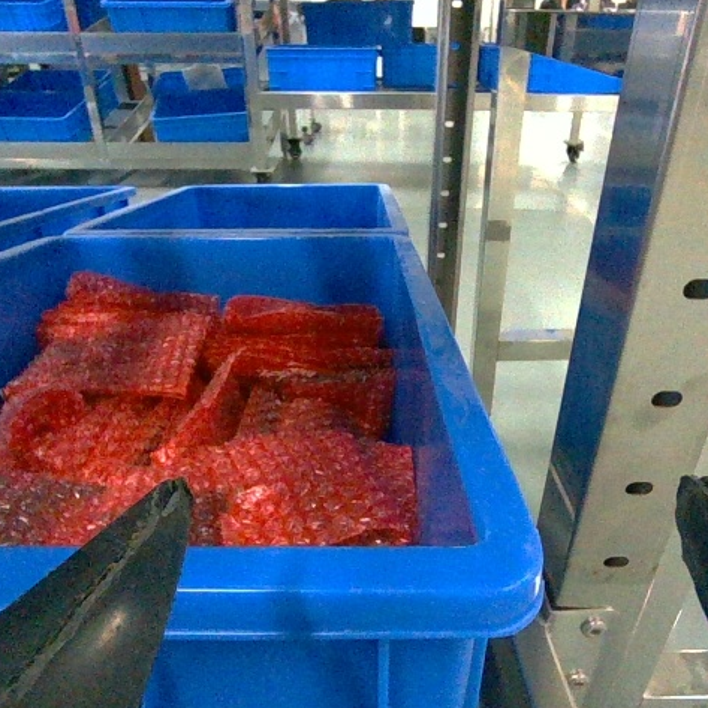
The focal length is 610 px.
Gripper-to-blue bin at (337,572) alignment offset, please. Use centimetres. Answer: 1.9 cm left, 4.8 cm down
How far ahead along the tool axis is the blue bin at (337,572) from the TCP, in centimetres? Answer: 2.7 cm
